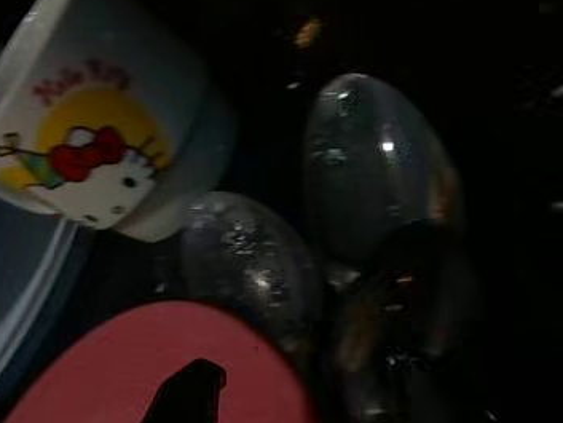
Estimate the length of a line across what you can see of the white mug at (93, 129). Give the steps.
True span ≈ 8.5 cm
Edges: (29, 211), (170, 34)
Apparent span = √((170 - 29)² + (211 - 34)²) = 226 px
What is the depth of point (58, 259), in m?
0.306
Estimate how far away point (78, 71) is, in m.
0.205
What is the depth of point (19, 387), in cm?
33.0
